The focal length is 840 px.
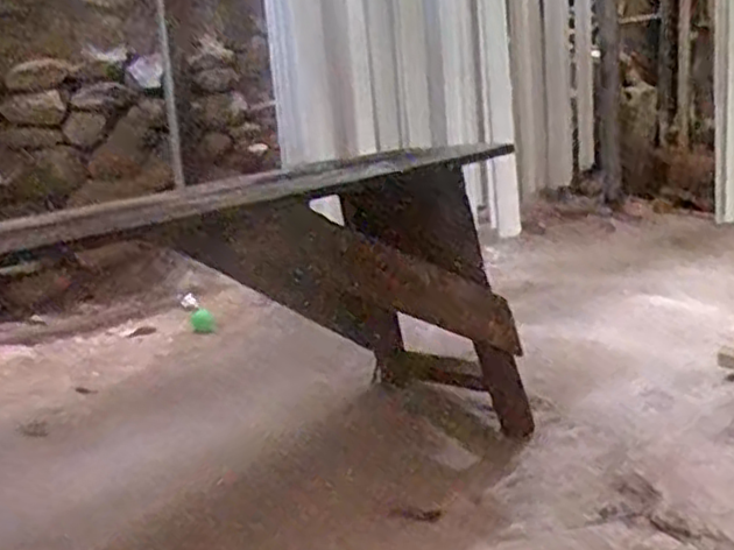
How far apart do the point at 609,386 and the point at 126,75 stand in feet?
5.707

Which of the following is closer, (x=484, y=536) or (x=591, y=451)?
(x=484, y=536)

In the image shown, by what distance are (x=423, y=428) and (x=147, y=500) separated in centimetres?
56.2

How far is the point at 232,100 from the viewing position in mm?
2899

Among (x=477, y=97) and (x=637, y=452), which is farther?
(x=477, y=97)

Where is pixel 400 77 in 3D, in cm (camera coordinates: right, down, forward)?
(9.0, -53.5, 226.2)

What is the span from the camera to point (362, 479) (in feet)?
4.700

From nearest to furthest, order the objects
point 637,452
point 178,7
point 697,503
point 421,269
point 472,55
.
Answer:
point 697,503, point 637,452, point 421,269, point 472,55, point 178,7

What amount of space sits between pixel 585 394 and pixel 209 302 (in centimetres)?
116.6

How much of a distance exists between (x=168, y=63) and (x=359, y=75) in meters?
0.622

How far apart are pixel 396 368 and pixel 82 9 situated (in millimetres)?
1431

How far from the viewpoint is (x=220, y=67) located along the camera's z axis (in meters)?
2.857

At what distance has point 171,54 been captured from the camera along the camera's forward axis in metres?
2.682

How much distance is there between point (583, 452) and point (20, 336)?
59.70 inches

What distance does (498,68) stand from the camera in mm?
2404

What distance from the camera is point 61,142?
2.432m

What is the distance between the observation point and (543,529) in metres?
1.284

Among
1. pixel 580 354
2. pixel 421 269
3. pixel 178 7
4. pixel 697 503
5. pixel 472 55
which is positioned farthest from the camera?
pixel 178 7

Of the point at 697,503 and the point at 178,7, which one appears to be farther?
the point at 178,7

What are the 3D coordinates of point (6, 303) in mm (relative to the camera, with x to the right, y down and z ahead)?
(-896, 70, 2084)

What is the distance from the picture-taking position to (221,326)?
242.5 cm

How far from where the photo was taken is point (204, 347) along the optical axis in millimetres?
2384

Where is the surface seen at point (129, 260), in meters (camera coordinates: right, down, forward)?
(-0.660, -0.041, 2.332)
